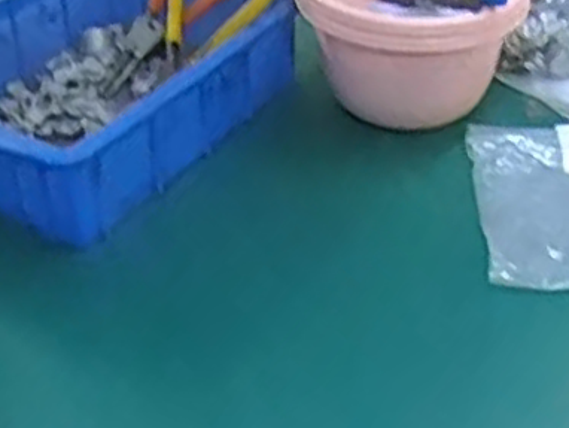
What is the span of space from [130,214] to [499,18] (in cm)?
25.0

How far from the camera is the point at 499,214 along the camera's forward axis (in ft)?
1.85

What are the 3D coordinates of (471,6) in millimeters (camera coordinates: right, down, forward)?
(114, -126, 564)

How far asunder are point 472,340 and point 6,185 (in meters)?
0.27

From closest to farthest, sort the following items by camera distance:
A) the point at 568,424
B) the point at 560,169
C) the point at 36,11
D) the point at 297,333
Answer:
the point at 568,424 < the point at 297,333 < the point at 560,169 < the point at 36,11

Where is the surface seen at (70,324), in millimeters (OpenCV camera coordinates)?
(-113, 58, 518)

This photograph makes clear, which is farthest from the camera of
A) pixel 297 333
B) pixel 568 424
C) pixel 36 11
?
pixel 36 11

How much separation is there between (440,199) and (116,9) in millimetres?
305

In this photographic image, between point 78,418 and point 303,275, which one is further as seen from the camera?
point 303,275

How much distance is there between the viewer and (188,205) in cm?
59.7

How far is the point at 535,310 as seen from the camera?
500 mm

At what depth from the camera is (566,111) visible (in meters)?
0.66

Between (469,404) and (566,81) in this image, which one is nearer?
(469,404)

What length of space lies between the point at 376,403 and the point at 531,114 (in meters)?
0.28

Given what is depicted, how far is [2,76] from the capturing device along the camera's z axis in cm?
65.9

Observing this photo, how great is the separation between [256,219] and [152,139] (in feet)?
0.26

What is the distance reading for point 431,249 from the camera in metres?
0.55

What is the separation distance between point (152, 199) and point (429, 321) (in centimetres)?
18.8

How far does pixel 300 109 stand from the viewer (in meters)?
0.66

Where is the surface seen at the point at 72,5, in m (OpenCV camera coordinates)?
(-0.154, -0.152, 0.693)

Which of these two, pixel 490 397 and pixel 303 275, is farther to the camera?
pixel 303 275

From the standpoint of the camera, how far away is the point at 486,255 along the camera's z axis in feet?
1.75

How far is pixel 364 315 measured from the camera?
1.703ft
